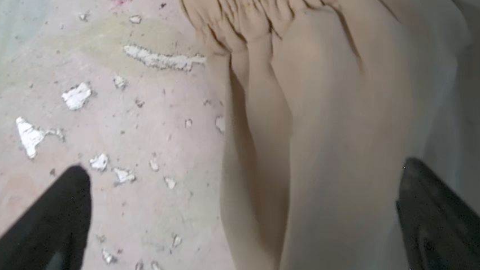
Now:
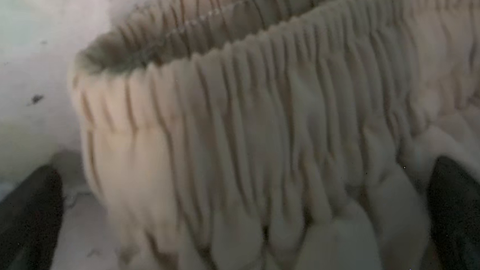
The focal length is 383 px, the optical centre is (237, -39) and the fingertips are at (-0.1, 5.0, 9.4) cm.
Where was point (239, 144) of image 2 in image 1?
out of view
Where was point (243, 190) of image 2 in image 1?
out of view
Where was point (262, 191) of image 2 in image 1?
out of view
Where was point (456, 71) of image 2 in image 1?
out of view
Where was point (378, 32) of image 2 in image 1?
out of view
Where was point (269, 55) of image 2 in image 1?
out of view
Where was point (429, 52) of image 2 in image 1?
out of view
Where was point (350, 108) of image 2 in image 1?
out of view
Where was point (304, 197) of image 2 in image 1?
[288, 1]
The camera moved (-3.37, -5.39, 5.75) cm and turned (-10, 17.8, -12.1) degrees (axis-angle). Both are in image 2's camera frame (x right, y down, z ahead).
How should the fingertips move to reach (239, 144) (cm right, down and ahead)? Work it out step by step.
In image 1: out of view, so can't triangulate
Depth by eye: about 7.8 cm
Right of the camera: about 0.0 cm
Down from the camera: about 3.5 cm
Offset = (right, down, depth) - fingertips = (0.0, 3.5, 7.8) - (-0.1, 5.0, 9.4) = (0.1, -1.5, -1.6) cm
Between the fingers? no
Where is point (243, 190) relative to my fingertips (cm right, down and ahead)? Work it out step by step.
In image 1: out of view, so can't triangulate
Depth by eye: about 7.8 cm
Right of the camera: about 0.1 cm
Down from the camera: about 4.4 cm
Offset = (right, down, depth) - fingertips = (0.1, 4.4, 7.8) - (-0.1, 5.0, 9.4) = (0.2, -0.6, -1.6) cm
Between the fingers? maybe
